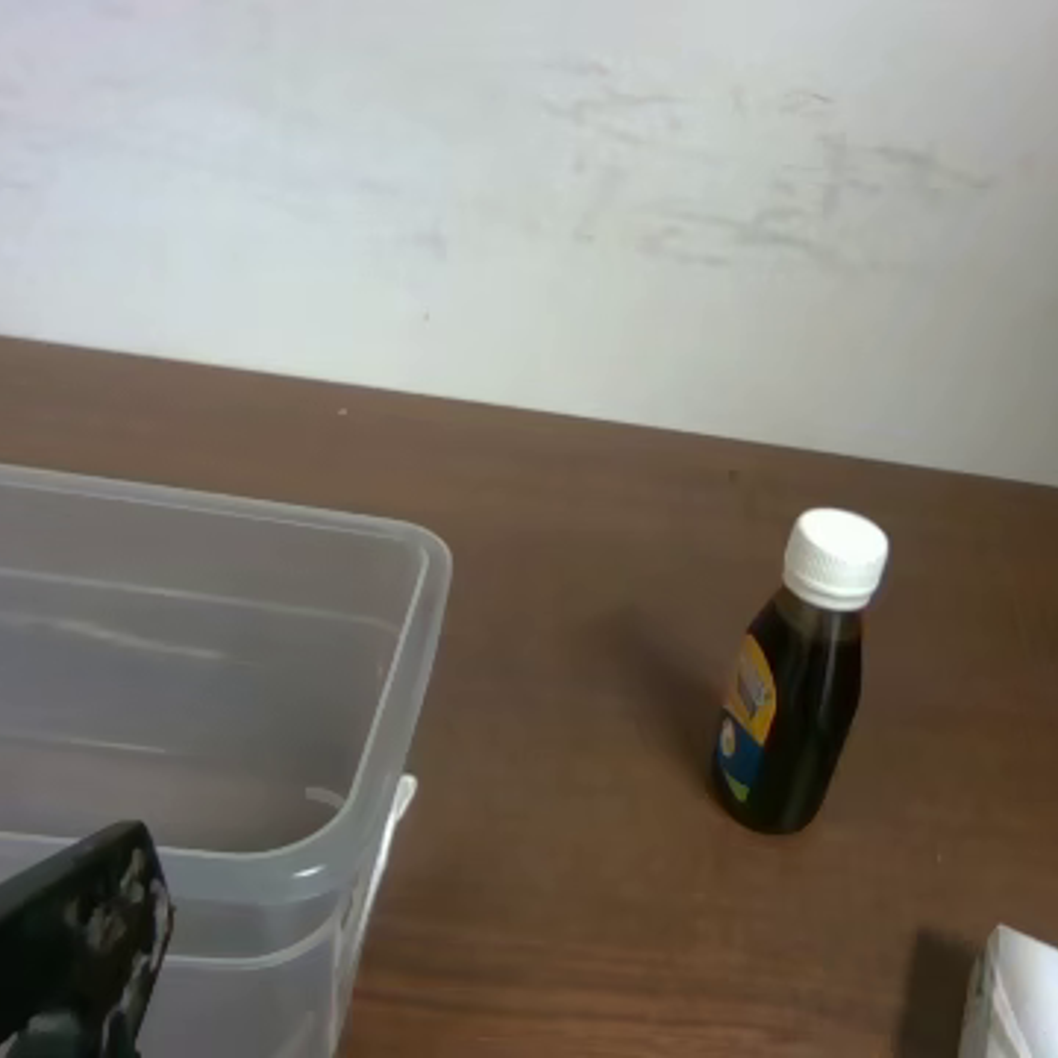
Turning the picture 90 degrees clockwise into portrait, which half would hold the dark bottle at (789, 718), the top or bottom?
bottom
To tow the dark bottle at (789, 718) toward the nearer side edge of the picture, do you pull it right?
yes
